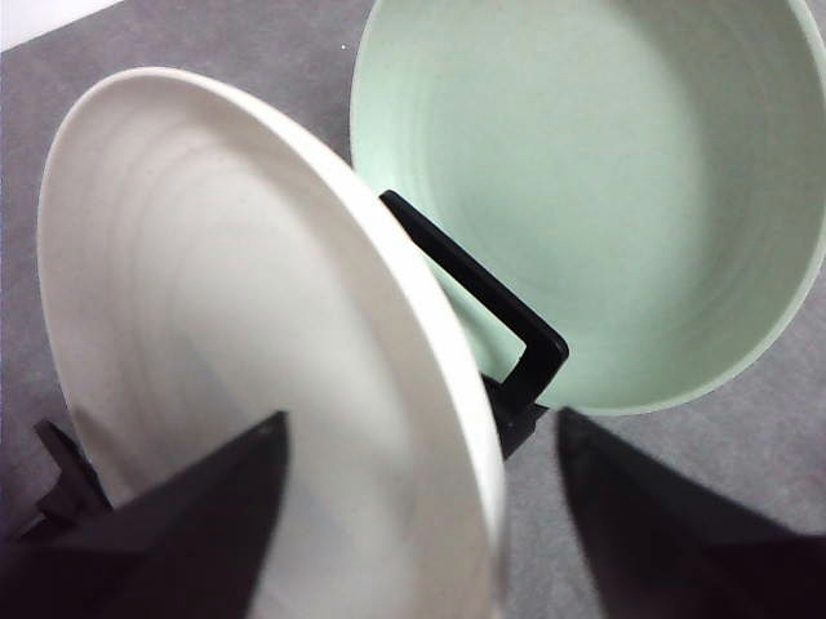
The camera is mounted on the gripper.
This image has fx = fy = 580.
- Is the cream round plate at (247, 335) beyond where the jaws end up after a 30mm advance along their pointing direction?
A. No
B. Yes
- B.
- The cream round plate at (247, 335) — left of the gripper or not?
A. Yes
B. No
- A.
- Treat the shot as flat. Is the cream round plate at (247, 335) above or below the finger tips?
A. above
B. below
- A.
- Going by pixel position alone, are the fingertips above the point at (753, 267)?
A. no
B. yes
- A.
